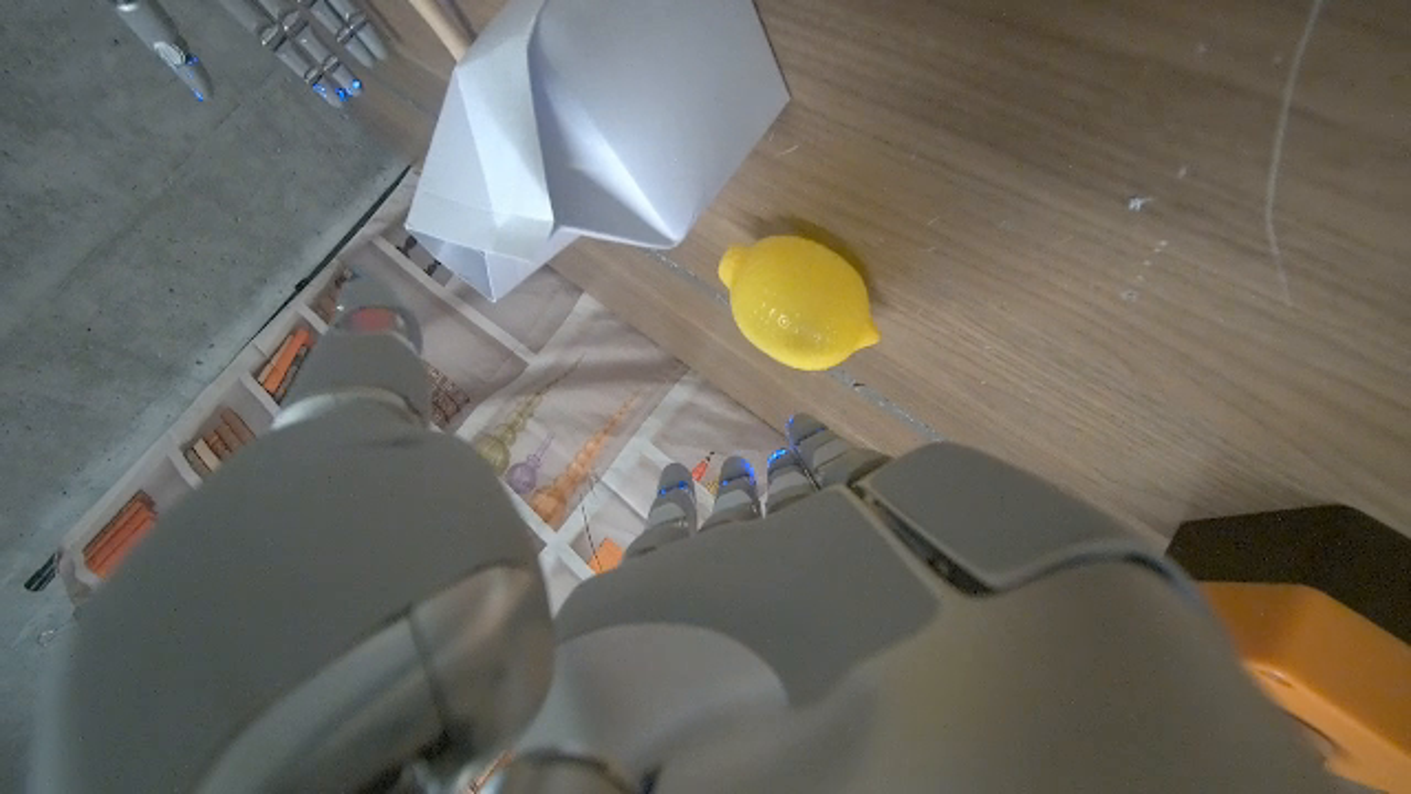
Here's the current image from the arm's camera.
The real width of the yellow toy lemon at (x=796, y=287) is roughly 6.3 cm.
From the lens, the yellow toy lemon at (x=796, y=287) is about 23.7 cm away.
